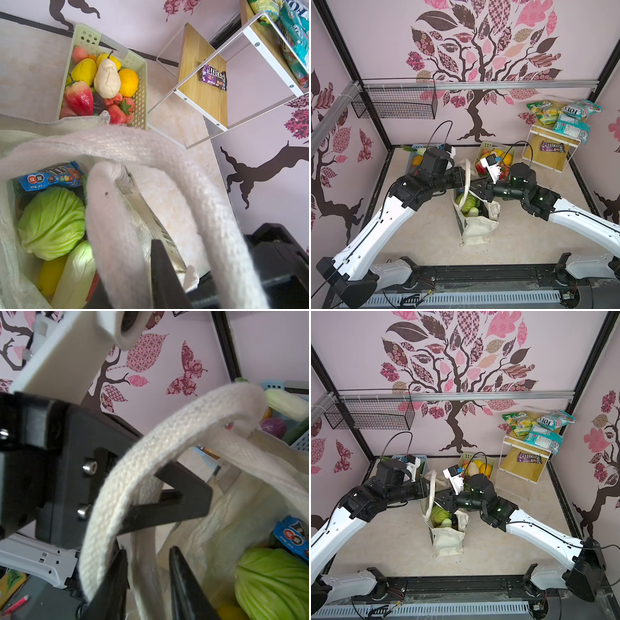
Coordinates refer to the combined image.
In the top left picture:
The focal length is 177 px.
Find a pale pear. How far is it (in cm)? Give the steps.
Pixel: (107, 79)
Edges: (95, 77), (119, 77)
Size in pixels = 119 - 95 = 24 px
True size ~ 6.0 cm
Depth = focal length * true size / size in pixels = 177 * 6.0 / 24 = 44.2 cm
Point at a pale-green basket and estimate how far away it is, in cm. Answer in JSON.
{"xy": [142, 82], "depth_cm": 51.0}
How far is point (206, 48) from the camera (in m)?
0.581
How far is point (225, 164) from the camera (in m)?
0.766
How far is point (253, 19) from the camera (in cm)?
29.3
